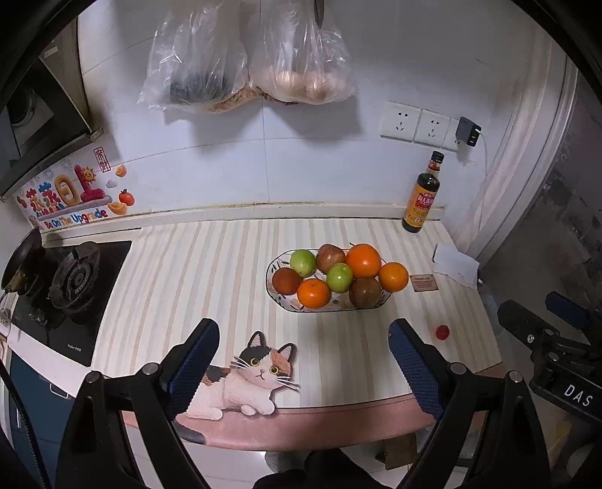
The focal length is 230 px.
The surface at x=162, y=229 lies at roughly 594 millimetres from the camera.
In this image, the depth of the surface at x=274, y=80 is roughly 282 millimetres.
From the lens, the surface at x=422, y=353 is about 78 millimetres away.
